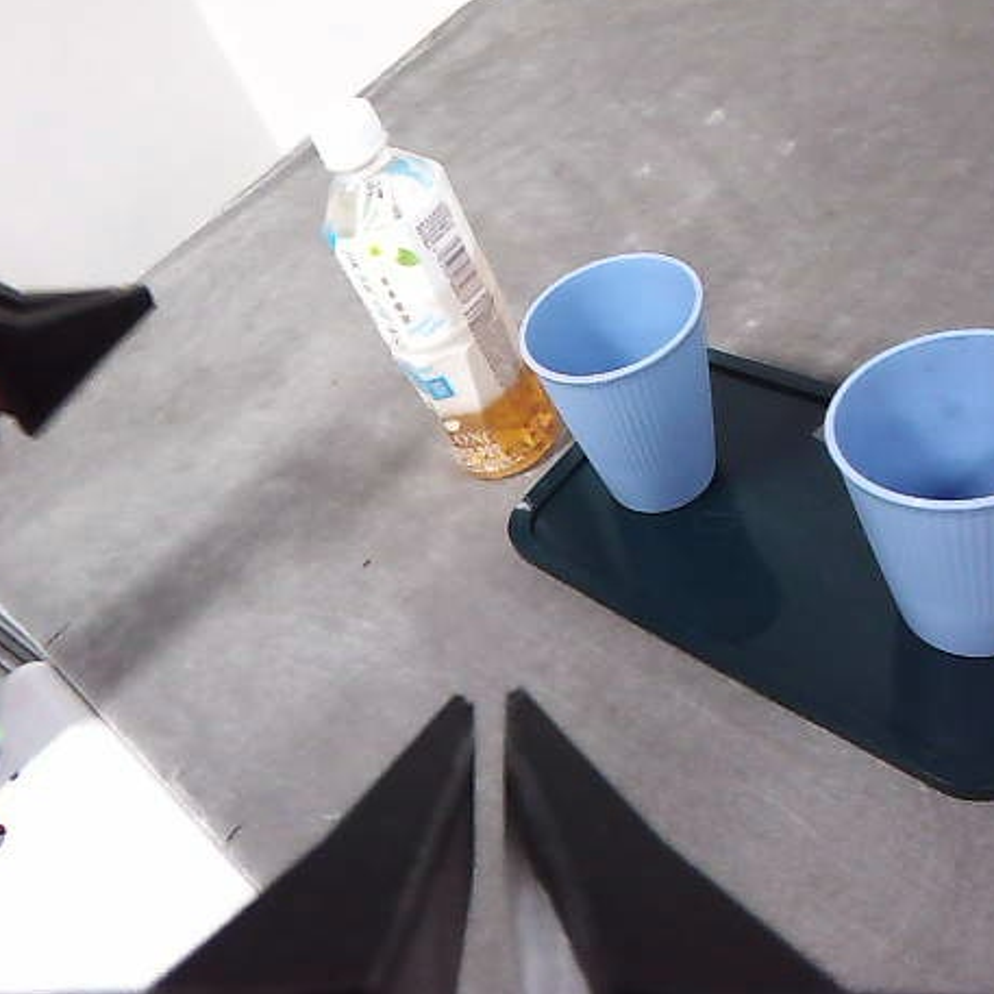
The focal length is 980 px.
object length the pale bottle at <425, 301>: 8 inches
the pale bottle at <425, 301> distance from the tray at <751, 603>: 8 inches
